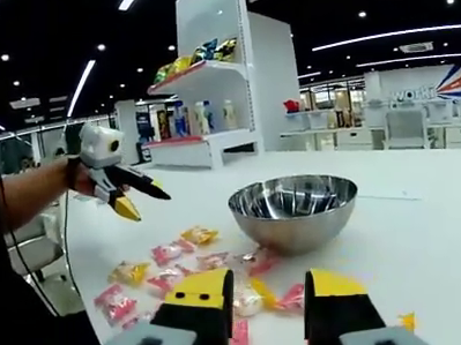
What's the range from the camera to the bowl at pixel (302, 227)?
Options: 33.5 inches | 11.2 inches | 19.3 inches | 6.5 inches
Answer:
11.2 inches
narrower than 3 inches, the bowl at pixel (302, 227)?
Options: Yes | No
Answer:
No
